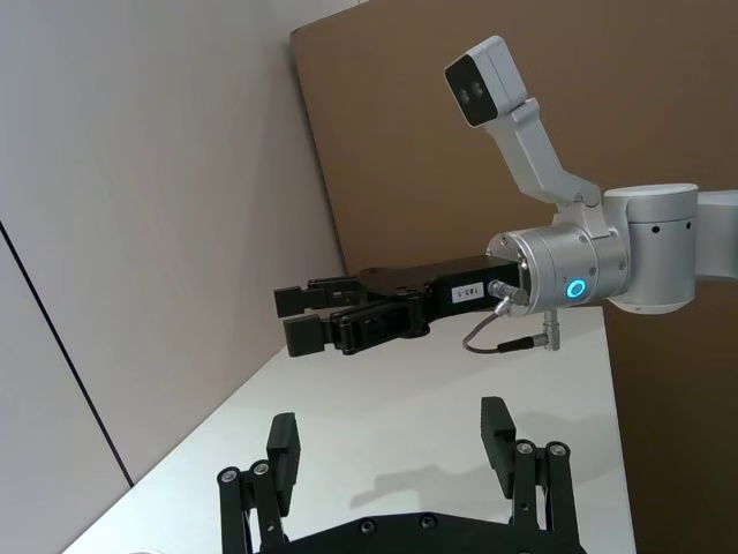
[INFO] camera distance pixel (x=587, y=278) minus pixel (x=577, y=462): -12.9 cm.
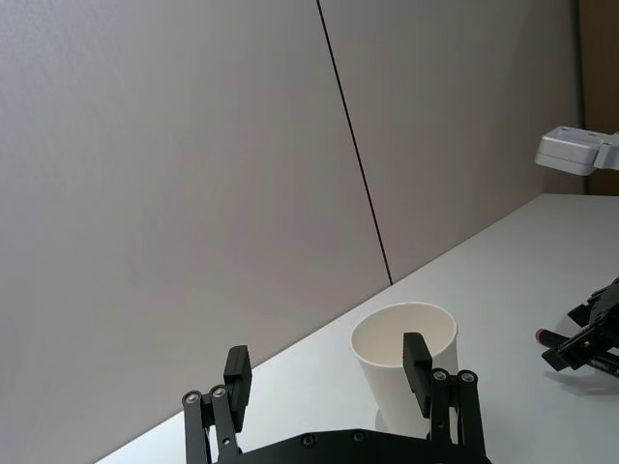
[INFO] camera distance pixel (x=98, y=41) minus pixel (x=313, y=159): -14.0 cm.
